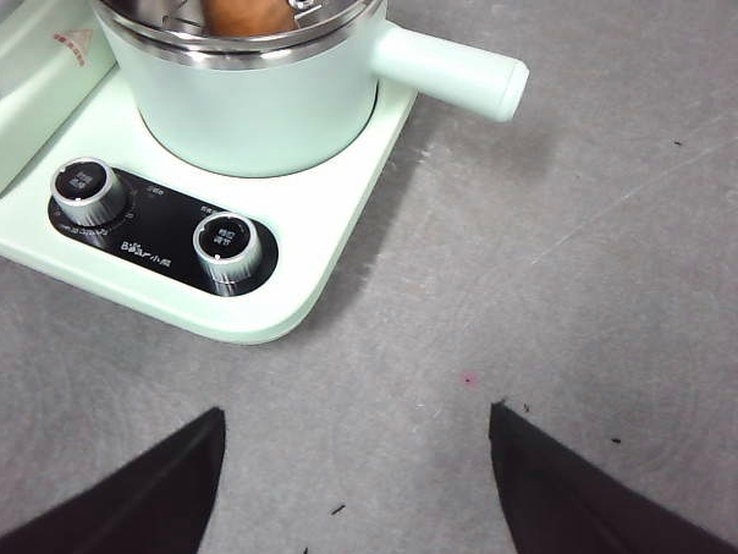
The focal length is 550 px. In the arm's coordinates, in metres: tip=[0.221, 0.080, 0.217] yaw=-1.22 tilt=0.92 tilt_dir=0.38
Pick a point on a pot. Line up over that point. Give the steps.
Pot: pixel (269, 104)
Going straight down, the gripper lands at: (363, 543)
Error right in the picture ≈ -0.048 m
Error up in the picture ≈ 0.186 m
Picture right, in the arm's axes = (cos(yaw), sin(yaw)) = (cos(-1.22), sin(-1.22)) = (0.344, -0.939)
Picture up, in the arm's axes = (-sin(yaw), cos(yaw)) = (0.939, 0.344)
Move = error right · picture right + error up · picture up = -0.048 · (0.344, -0.939) + 0.186 · (0.939, 0.344) = (0.158, 0.109) m
Target = tip + move = (0.221, 0.080) + (0.158, 0.109) = (0.379, 0.189) m
Length of the move = √(0.158² + 0.109²) = 0.192 m
Already lined up (within 0.02 m)? 0.192 ≥ 0.02, so no
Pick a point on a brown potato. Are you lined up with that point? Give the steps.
Brown potato: pixel (237, 21)
Going straight down, the gripper lands at: (363, 543)
Error right in the picture ≈ -0.069 m
Error up in the picture ≈ 0.239 m
Picture right, in the arm's axes = (cos(yaw), sin(yaw)) = (cos(-1.22), sin(-1.22)) = (0.344, -0.939)
Picture up, in the arm's axes = (-sin(yaw), cos(yaw)) = (0.939, 0.344)
Move = error right · picture right + error up · picture up = -0.069 · (0.344, -0.939) + 0.239 · (0.939, 0.344) = (0.201, 0.147) m
Target = tip + move = (0.221, 0.080) + (0.201, 0.147) = (0.422, 0.227) m
Length of the move = √(0.201² + 0.147²) = 0.249 m
Lined up (within 0.02 m)? 0.249 ≥ 0.02, so no
